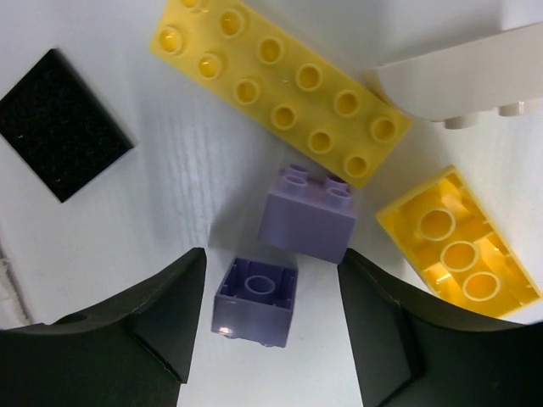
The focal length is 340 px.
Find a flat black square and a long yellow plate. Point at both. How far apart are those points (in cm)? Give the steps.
Flat black square: pixel (61, 123), depth ≈ 14.0 cm
Long yellow plate: pixel (280, 85), depth ≈ 11.7 cm
Offset across the image ≈ 9.3 cm
Depth offset = 14.0 - 11.7 = 2.3 cm
Straight-line distance = sqrt(offset across the image^2 + depth offset^2) = sqrt(9.3^2 + 2.3^2) = 9.6 cm
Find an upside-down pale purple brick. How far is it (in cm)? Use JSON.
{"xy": [256, 302], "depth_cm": 13.3}
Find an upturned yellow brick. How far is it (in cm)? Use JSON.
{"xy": [458, 246], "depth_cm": 12.0}
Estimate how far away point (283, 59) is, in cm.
11.4
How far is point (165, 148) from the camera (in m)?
0.14
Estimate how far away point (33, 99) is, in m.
0.14
